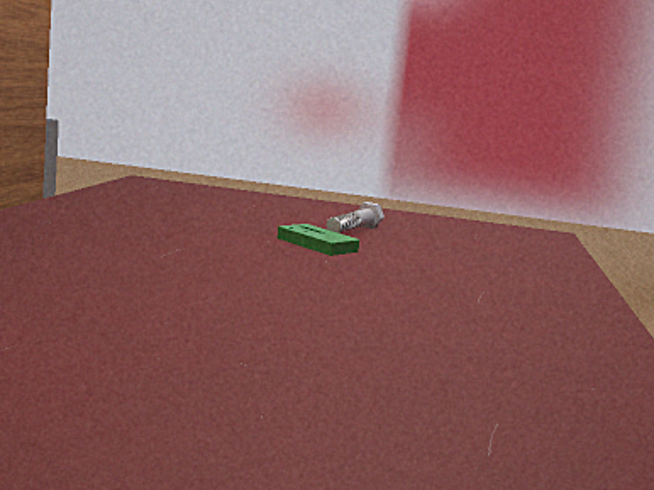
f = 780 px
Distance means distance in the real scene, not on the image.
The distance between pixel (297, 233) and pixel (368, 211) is 15 cm.
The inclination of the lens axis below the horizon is 12 deg.
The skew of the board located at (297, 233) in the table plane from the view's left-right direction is 44 deg.
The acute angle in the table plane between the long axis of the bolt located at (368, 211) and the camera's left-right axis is 63 deg.
